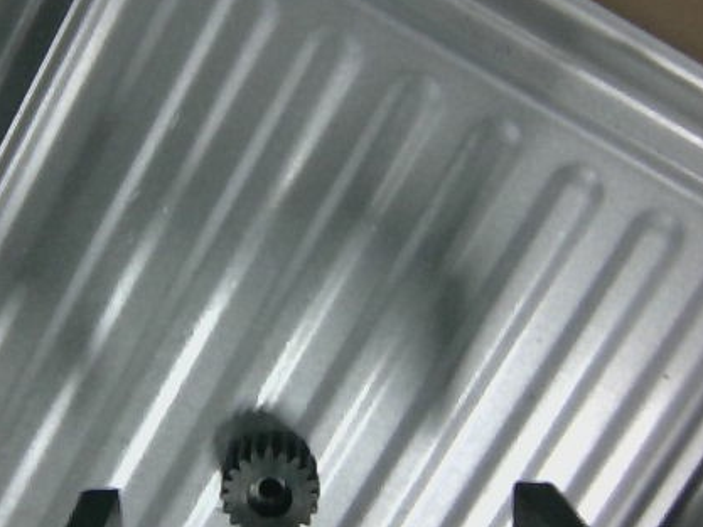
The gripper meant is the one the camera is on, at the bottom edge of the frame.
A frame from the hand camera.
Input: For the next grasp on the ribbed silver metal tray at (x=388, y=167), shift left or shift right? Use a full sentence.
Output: From the hand's current position, the ribbed silver metal tray at (x=388, y=167) is to the right.
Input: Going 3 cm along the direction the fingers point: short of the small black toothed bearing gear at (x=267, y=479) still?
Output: no
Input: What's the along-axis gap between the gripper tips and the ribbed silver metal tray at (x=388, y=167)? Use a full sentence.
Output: The remaining forward travel before the fingers are even with the ribbed silver metal tray at (x=388, y=167) is 18 mm.
